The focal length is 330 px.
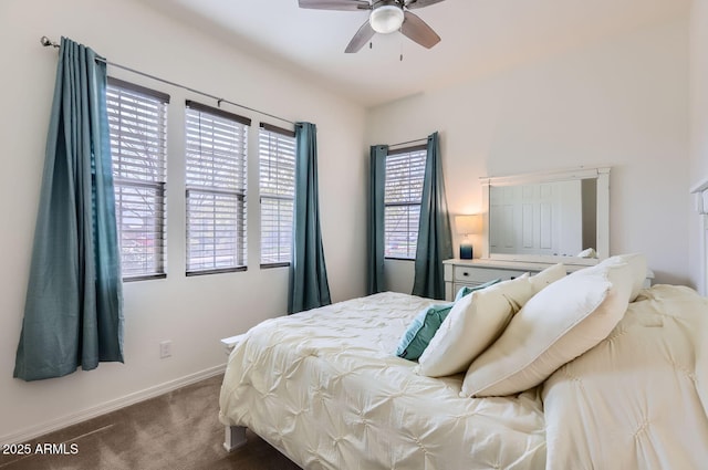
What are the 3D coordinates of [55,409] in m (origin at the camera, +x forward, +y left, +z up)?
(2.02, 1.80, -1.06)

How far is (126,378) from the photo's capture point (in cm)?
231

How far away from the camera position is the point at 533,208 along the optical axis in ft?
10.5

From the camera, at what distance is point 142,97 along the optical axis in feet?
7.84

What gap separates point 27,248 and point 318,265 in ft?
7.23

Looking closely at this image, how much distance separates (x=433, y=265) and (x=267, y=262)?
173 centimetres

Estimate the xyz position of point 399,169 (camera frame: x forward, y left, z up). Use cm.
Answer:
(405, -56, 79)

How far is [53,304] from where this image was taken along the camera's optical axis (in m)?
1.92

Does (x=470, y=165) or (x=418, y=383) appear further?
(x=470, y=165)

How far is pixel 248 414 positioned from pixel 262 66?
292 cm

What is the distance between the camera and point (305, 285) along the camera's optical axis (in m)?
3.43

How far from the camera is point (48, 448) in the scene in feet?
6.06

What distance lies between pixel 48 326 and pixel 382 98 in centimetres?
367

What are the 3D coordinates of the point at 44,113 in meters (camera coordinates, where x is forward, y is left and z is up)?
(1.97, 1.83, 0.72)

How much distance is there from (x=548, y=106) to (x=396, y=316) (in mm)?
2487

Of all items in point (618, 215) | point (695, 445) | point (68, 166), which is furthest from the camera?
point (618, 215)

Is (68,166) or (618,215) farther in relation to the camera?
(618,215)

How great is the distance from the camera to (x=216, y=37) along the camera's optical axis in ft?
9.07

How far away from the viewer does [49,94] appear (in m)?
1.99

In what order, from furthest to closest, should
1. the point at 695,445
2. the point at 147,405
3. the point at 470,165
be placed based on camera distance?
the point at 470,165
the point at 147,405
the point at 695,445

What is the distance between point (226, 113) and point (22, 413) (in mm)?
2409

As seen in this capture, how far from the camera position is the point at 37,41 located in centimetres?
196

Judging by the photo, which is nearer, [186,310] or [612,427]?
[612,427]
